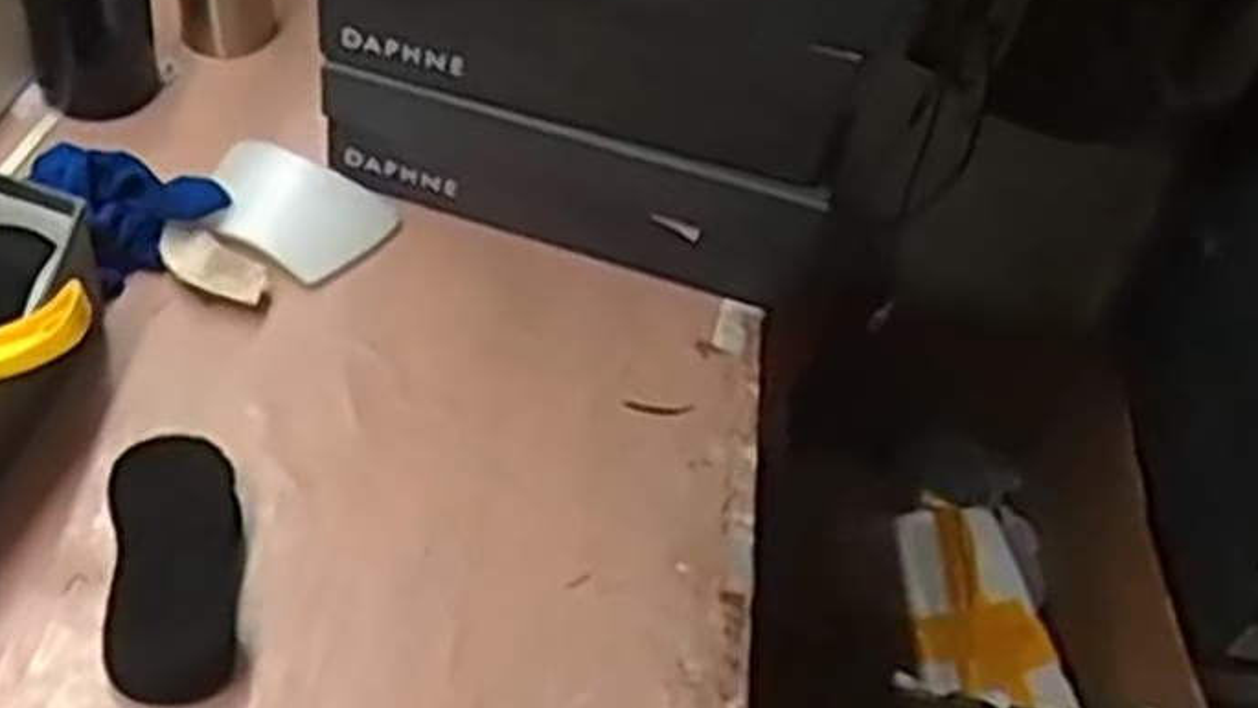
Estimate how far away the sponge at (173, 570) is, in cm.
71.7
